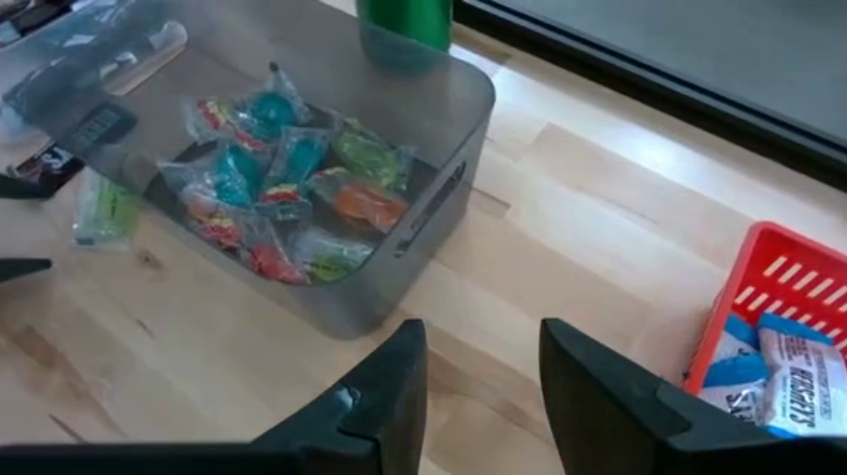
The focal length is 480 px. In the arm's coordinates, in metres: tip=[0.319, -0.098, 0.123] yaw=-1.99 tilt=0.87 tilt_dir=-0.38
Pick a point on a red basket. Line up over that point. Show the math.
Red basket: pixel (822, 333)
Where the gripper would land: (484, 440)
Offset right in the picture ≈ 0.162 m
Offset up in the picture ≈ 0.045 m
Picture right, in the arm's axes = (cos(yaw), sin(yaw)) = (cos(-1.99), sin(-1.99)) = (-0.407, -0.913)
Picture up, in the arm's axes = (-sin(yaw), cos(yaw)) = (0.913, -0.407)
Move = offset right × picture right + offset up × picture up = 0.162 × (-0.407, -0.913) + 0.045 × (0.913, -0.407) = (-0.025, -0.166) m
New position = tip + move = (0.319, -0.098) + (-0.025, -0.166) = (0.294, -0.264) m
Length of the move = √((-0.025)² + (-0.166)²) = 0.168 m
Lined up before the move (within 0.02 m)? 0.168 ≥ 0.02, so no
